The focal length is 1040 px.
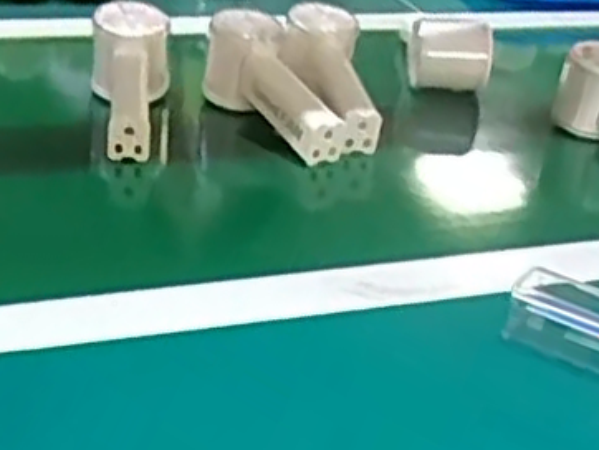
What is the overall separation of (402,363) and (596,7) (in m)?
0.76

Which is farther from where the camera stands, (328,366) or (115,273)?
(115,273)

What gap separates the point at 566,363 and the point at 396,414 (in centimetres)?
9.4

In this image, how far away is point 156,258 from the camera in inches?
30.71

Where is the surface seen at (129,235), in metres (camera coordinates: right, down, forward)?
(-0.122, 0.008, 0.745)

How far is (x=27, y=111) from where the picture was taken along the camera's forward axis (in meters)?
1.05

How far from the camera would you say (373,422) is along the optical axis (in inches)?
18.76

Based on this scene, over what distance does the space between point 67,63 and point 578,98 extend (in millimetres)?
486

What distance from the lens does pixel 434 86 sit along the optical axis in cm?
87.9

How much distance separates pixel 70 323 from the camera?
520 mm

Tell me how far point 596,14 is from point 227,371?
0.81 m

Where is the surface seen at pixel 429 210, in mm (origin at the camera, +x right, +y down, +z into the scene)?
(98, -10, 788)

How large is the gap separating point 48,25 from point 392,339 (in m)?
0.52

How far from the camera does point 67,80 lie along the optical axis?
1.02 meters

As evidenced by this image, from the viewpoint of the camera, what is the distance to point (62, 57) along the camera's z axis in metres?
1.00

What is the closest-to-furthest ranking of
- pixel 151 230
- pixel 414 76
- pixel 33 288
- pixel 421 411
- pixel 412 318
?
pixel 421 411 < pixel 412 318 < pixel 33 288 < pixel 151 230 < pixel 414 76

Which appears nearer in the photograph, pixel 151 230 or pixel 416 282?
pixel 416 282

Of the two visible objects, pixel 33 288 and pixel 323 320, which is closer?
pixel 323 320

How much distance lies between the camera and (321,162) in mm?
724

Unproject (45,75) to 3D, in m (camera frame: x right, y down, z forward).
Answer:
(-0.249, -0.147, 1.019)

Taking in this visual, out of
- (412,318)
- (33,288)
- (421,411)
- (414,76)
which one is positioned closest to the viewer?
(421,411)

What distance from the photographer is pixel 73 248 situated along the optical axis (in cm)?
71.1

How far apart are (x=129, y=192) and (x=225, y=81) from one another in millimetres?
131
